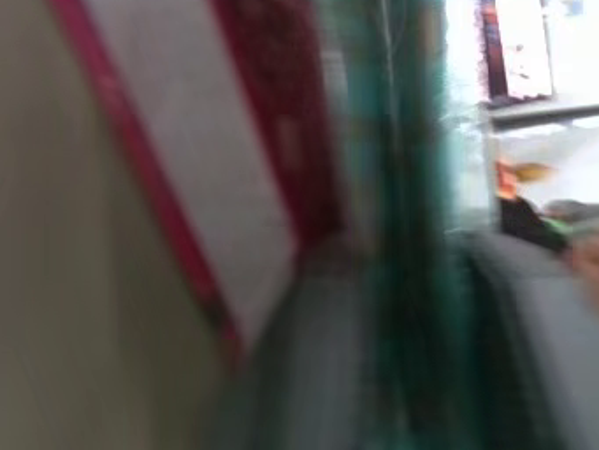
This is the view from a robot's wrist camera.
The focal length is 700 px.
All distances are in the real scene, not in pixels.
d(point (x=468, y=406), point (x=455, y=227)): 2.1 cm
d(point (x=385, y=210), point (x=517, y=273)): 1.8 cm
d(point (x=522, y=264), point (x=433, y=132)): 1.9 cm
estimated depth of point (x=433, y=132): 8.2 cm
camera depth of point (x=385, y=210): 8.7 cm
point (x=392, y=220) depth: 8.7 cm
